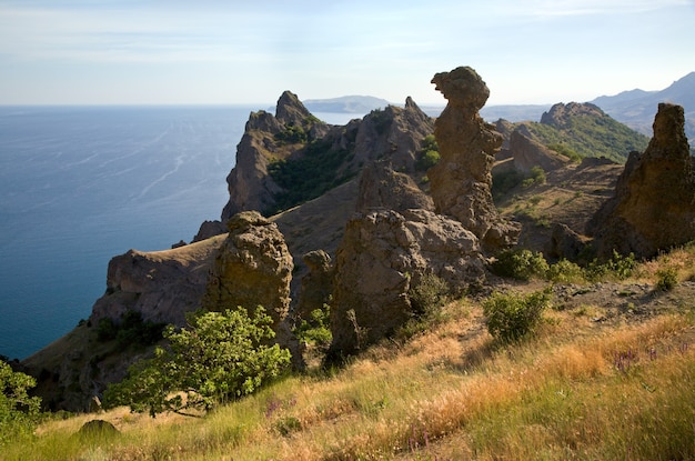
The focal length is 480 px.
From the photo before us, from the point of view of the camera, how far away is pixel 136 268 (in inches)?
1412

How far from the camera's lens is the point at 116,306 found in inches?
1320

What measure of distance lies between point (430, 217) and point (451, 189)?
689cm

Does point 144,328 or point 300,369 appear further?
point 144,328

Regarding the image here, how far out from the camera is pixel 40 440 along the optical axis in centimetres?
651

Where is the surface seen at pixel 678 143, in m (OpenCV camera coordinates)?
(11.09, -2.90, 15.97)

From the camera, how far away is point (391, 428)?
194 inches

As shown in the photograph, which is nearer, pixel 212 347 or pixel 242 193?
pixel 212 347

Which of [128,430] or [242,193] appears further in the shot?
[242,193]

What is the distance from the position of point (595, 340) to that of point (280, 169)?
211 ft

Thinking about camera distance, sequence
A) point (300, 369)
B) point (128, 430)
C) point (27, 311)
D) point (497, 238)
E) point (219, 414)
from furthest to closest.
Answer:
point (27, 311), point (497, 238), point (300, 369), point (128, 430), point (219, 414)

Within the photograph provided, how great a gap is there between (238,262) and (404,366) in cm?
406

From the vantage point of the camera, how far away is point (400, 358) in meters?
9.68

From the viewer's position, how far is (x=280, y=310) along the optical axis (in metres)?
10.8

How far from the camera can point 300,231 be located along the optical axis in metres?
42.9

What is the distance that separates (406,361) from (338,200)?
39660mm

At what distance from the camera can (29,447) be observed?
241 inches

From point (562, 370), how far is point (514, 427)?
2.02m

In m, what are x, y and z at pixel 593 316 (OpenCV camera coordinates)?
(4.99, 1.73, 9.68)

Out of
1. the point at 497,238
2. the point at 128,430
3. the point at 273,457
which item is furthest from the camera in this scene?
the point at 497,238

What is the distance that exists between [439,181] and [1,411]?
18.2 meters

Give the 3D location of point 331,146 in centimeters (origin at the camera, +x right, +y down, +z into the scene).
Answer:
(-257, -1347, 7612)

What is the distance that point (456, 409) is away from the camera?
5059 millimetres
